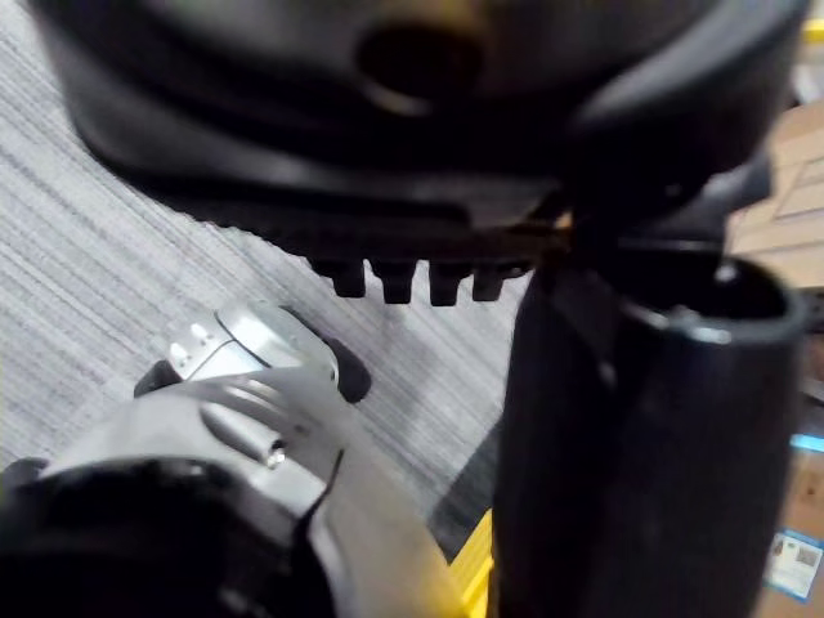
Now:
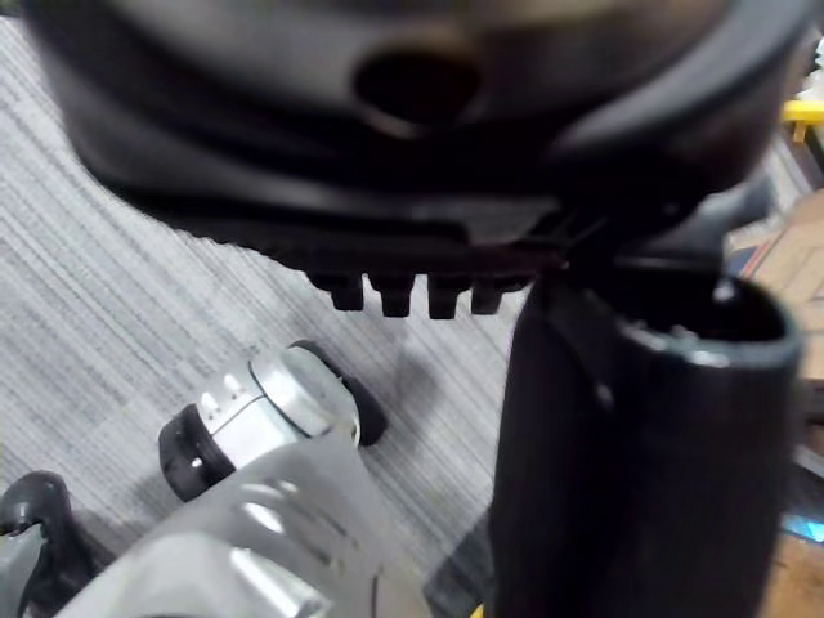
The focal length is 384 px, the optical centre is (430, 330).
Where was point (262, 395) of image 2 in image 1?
[231, 340]
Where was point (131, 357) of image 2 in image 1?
[103, 337]
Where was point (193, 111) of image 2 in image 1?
on the gripper
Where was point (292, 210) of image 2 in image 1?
on the gripper
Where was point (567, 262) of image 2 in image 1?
on the gripper
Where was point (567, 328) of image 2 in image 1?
on the gripper
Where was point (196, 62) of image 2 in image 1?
on the gripper
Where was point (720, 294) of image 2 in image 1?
on the gripper
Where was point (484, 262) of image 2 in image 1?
on the gripper
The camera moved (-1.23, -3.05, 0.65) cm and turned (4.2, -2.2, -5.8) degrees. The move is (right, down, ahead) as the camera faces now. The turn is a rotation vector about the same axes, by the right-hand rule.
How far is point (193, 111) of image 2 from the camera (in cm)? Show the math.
In image 1: it moves with the camera, so can't triangulate
Estimated depth ≈ 4.2 cm
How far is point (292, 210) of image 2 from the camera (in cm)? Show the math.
In image 1: it moves with the camera, so can't triangulate
Estimated depth ≈ 5.2 cm
